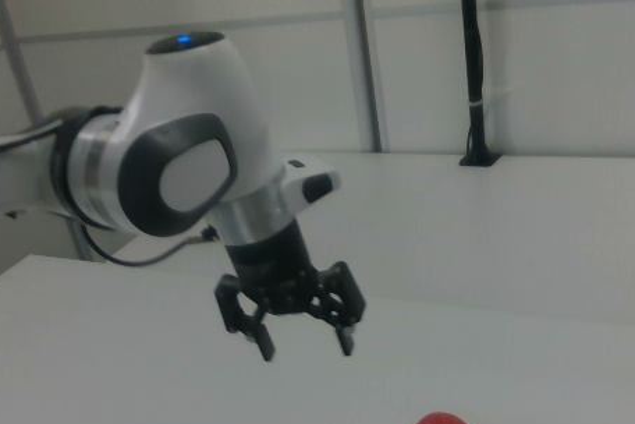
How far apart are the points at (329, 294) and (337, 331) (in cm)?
3.8
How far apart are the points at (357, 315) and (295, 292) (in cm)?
6.5
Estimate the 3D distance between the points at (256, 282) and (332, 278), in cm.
7.2
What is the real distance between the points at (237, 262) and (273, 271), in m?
0.036
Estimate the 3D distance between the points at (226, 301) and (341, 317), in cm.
12.1
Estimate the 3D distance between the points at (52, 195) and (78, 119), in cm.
7.0
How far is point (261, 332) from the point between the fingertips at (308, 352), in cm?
5.5
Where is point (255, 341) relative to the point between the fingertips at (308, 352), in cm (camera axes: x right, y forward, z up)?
-5.6, -0.5, 1.2
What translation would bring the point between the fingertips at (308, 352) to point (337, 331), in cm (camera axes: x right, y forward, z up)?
2.9, -4.6, 2.2
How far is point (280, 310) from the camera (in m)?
0.860
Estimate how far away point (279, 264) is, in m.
0.796
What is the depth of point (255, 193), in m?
0.746
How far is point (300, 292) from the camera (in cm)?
83.7
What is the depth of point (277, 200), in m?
0.762
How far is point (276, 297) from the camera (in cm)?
85.0
